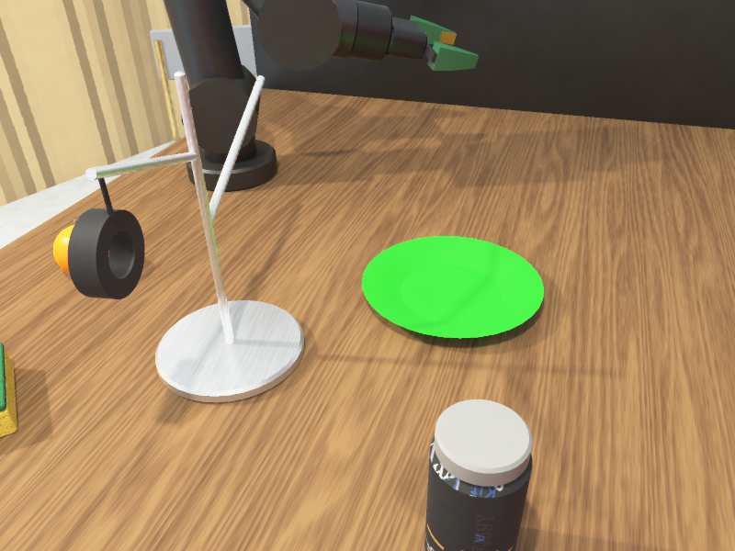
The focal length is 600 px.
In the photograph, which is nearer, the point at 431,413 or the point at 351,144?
the point at 431,413

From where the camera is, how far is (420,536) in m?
0.438

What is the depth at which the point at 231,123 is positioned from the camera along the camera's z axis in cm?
87.7

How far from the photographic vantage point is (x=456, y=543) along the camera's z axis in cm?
36.9

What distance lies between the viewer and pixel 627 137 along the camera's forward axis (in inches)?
42.55

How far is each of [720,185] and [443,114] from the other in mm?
516

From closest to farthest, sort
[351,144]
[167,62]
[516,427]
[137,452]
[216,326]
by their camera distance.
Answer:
[516,427]
[137,452]
[216,326]
[351,144]
[167,62]

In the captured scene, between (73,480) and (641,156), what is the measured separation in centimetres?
94.2

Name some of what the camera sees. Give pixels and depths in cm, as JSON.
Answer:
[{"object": "plate", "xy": [453, 286], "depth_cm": 69.4}, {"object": "jar", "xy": [477, 477], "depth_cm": 33.4}]

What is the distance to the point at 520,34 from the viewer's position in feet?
3.728

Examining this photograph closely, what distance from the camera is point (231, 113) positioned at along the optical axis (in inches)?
34.20

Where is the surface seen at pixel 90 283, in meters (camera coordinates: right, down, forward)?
(-0.174, 0.005, 0.378)

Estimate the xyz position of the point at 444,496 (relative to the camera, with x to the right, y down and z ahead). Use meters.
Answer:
(0.045, 0.130, 0.355)

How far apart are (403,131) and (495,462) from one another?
0.875m

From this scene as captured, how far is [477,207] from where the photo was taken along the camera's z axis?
0.867 m

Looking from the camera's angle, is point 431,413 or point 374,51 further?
point 374,51

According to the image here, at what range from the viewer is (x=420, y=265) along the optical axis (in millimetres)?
729

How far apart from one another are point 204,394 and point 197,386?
0.012 metres
